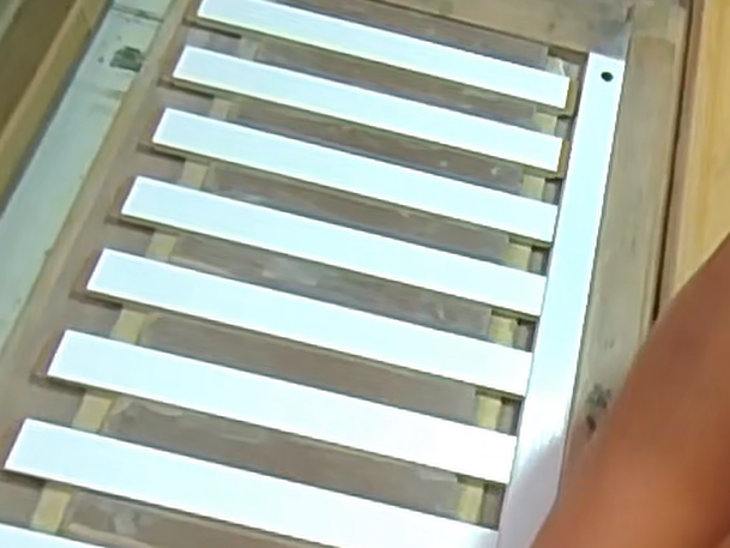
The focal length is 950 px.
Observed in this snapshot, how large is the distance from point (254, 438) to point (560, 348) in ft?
0.53

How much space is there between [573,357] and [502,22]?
0.23 meters

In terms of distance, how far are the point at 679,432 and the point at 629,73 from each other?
0.974 feet

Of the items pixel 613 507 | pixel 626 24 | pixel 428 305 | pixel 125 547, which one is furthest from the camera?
pixel 626 24

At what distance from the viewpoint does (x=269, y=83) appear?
1.847ft

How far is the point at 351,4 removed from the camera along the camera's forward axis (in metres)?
0.59

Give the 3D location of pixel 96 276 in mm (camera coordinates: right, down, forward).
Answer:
(-135, 0, 510)

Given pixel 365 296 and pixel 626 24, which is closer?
pixel 365 296

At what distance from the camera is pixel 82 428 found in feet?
1.57

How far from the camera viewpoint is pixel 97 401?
0.49 metres

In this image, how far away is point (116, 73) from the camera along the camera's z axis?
1.967ft

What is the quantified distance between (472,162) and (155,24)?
0.23m

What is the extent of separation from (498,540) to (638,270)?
0.17 m

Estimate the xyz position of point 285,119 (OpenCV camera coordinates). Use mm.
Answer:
(-44, -90, 556)

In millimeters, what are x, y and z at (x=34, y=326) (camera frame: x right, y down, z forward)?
(-166, 25, 516)

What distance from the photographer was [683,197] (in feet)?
1.68

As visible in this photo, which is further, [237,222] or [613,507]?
[237,222]

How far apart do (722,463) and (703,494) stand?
0.045 ft

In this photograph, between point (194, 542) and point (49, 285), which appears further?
point (49, 285)

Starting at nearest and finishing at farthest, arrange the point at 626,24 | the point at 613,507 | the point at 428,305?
the point at 613,507
the point at 428,305
the point at 626,24

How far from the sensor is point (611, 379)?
1.592ft

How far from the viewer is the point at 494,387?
49.6 cm

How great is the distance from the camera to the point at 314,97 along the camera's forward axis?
56.2cm
